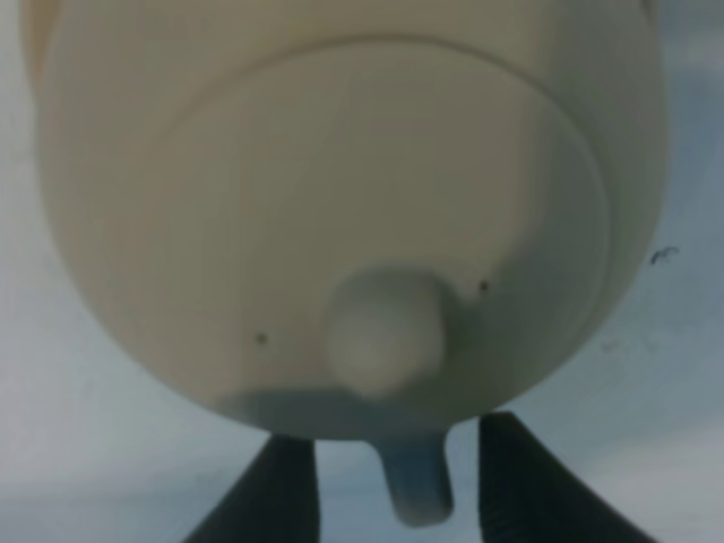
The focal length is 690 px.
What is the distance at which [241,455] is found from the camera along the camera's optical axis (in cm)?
21.0

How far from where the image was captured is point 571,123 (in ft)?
0.247

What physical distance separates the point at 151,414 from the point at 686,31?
0.161 metres

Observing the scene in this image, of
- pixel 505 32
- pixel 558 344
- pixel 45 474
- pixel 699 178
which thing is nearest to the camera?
pixel 505 32

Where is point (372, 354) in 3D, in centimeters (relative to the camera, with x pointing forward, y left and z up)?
(8.0, -0.1, -0.9)

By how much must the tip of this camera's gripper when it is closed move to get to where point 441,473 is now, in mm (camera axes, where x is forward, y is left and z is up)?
(-8, -10, -3)

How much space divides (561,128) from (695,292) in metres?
0.126

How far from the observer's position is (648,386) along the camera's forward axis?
203 millimetres

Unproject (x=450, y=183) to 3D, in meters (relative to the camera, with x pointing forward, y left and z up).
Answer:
(0.078, -0.010, 0.010)

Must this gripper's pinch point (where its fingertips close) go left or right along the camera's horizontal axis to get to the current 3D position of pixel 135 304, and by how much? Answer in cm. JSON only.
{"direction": "left", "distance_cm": 3.2}

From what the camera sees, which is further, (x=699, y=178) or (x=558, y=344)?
(x=699, y=178)

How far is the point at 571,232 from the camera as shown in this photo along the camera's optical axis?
86 millimetres

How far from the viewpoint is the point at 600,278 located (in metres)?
0.092

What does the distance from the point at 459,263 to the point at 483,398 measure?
24 millimetres

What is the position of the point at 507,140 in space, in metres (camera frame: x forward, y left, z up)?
(0.076, -0.016, 0.015)

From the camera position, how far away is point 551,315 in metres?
0.091

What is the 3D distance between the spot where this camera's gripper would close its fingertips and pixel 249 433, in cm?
9.2

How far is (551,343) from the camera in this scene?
9.4 centimetres

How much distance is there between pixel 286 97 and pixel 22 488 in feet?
0.613

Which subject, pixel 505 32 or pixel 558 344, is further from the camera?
pixel 558 344

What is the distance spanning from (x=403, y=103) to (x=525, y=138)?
0.014 m

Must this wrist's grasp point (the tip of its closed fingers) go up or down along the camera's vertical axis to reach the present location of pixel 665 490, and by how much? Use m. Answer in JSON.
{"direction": "down", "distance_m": 0.045}

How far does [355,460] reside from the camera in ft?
0.706

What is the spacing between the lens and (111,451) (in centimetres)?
20.3

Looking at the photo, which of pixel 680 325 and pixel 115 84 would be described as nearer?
pixel 115 84

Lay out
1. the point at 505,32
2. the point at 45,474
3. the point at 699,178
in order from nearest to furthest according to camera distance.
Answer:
the point at 505,32, the point at 699,178, the point at 45,474

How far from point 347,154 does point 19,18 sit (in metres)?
0.083
